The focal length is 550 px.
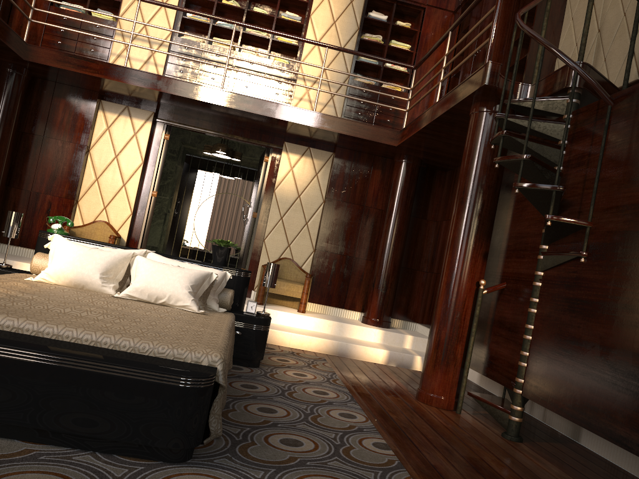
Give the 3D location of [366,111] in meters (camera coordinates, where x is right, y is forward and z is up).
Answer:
(0.56, 6.63, 1.53)

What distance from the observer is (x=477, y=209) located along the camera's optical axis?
392 cm

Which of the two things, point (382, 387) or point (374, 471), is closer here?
point (374, 471)

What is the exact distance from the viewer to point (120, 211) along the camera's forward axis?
6174 mm

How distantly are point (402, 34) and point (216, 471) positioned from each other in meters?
6.23

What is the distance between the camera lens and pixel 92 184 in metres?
6.16

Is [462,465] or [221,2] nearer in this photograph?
[462,465]

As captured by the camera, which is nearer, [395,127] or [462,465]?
[462,465]

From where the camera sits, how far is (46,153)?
5996 mm

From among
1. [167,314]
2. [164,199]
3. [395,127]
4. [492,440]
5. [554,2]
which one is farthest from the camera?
[164,199]

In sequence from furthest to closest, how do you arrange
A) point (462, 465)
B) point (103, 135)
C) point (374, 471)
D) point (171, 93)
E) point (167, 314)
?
point (103, 135), point (171, 93), point (167, 314), point (462, 465), point (374, 471)

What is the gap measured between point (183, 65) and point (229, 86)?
58cm

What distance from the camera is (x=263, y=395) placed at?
3.20 metres

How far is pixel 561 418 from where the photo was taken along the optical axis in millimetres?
3881

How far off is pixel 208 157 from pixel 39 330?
20.6 feet

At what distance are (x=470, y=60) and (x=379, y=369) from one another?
3.41 meters

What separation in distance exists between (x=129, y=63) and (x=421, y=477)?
5.51 metres

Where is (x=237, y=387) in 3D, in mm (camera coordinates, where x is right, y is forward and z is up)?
(-485, 3272, -876)

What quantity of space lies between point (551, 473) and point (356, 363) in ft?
7.73

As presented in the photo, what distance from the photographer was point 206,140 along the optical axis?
7894mm

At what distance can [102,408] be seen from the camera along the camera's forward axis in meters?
1.94

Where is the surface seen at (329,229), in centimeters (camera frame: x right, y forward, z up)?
(12, 638, 12)

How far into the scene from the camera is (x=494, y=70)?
3682mm
